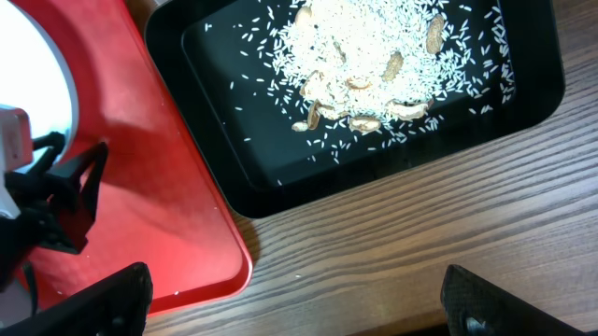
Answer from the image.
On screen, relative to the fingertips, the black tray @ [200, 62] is higher.
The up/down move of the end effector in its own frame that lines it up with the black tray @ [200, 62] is 1.8 inches up.
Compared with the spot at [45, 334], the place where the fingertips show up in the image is higher.
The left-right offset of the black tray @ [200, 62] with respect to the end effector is 3.4 inches to the left.
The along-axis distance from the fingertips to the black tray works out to 8.3 inches.
